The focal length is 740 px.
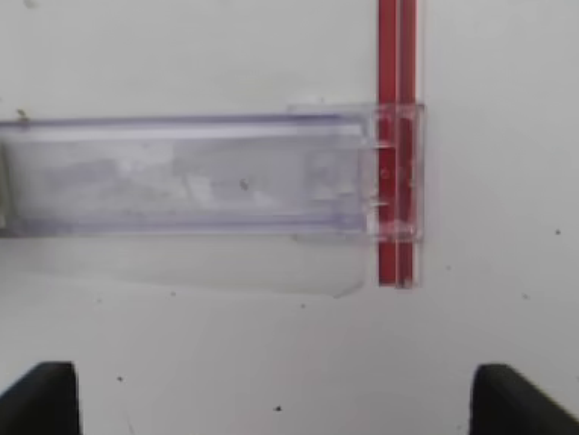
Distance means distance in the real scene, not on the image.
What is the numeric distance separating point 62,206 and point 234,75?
0.064m

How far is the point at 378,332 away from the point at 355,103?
68 mm

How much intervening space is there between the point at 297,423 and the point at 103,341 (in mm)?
65

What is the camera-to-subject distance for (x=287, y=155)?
8.12 inches

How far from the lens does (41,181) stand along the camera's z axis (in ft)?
0.699

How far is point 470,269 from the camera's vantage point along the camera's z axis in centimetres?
21.3

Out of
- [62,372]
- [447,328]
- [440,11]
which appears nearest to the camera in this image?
[62,372]

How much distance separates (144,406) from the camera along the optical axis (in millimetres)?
232

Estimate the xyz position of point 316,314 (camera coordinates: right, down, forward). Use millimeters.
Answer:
(8, 29, 220)

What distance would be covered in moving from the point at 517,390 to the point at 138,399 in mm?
152

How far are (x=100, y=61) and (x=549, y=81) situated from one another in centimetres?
12.1

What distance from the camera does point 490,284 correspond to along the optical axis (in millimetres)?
214

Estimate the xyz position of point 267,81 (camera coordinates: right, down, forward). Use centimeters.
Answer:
(-0.6, -3.7, 20.2)

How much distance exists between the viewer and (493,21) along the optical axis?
0.194m

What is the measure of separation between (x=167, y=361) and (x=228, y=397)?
2.2 cm

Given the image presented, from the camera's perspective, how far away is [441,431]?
227 mm

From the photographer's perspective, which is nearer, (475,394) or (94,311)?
(475,394)

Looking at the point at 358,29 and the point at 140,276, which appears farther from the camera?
the point at 140,276

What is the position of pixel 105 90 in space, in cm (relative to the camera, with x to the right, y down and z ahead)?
(-5.1, -3.5, 20.5)

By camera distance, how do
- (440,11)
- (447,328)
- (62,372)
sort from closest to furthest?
1. (62,372)
2. (440,11)
3. (447,328)

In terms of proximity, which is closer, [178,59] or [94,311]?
[178,59]

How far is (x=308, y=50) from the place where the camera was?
199mm

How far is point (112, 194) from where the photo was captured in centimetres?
21.3
